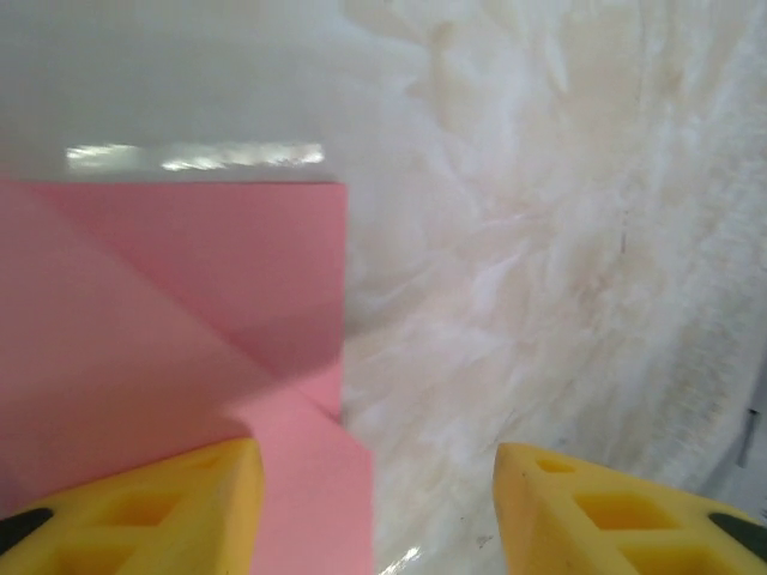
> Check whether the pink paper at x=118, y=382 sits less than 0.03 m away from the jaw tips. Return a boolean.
false
